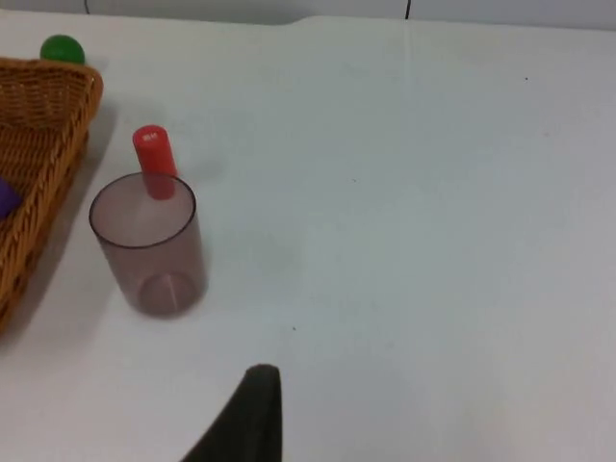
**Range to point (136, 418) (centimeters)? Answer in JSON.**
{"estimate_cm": 39.6}

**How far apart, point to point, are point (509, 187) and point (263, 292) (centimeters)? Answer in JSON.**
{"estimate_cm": 25.3}

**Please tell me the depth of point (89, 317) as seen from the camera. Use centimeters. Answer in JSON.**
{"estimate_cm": 44.6}

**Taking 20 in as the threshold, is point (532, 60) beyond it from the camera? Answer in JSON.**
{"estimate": true}

